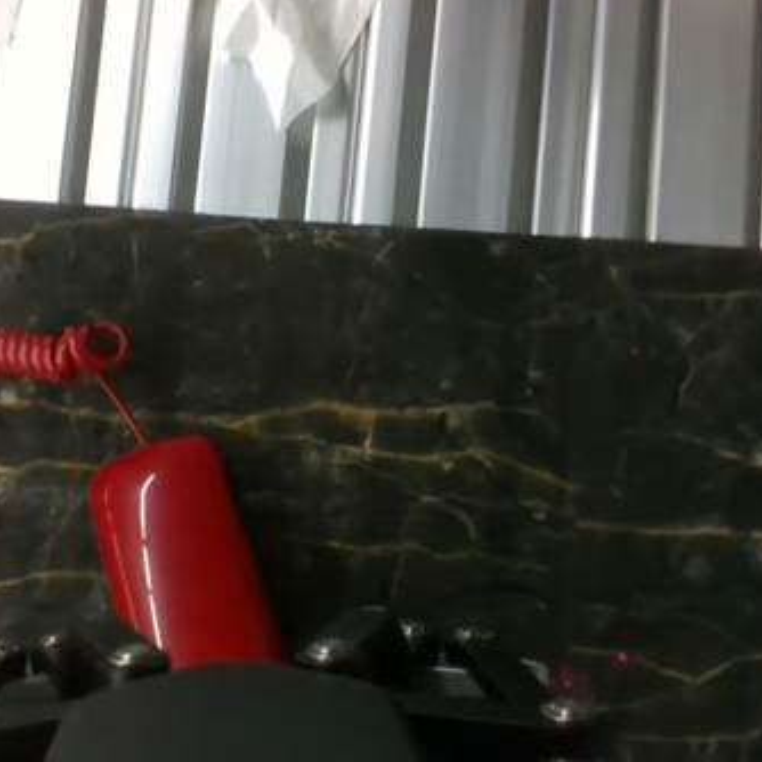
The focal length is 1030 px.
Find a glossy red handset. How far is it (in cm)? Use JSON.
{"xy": [185, 587], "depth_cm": 31.3}
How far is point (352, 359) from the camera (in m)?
0.355
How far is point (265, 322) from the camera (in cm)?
35.8
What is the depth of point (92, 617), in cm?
35.0
